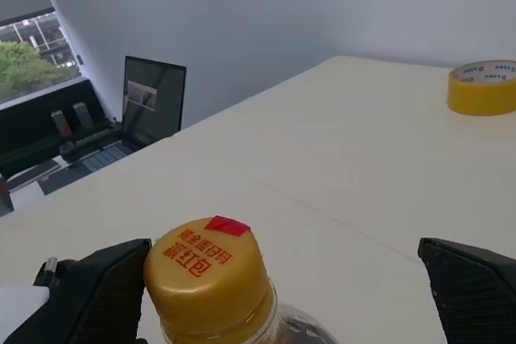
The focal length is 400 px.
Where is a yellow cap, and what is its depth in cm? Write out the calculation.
Position in the image: (206, 279)
Opposite edges: (155, 305), (264, 265)
Apparent span = √((264 - 155)² + (305 - 265)²) = 116 px
Physical span ≈ 2.6 cm
Distance = focal length × physical span / apparent span = 400 × 2.6 / 116 = 9.0 cm
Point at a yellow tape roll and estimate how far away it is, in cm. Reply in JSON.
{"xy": [484, 86], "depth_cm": 47.2}
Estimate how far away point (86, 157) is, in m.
0.98
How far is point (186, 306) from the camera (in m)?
0.09
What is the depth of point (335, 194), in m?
0.41
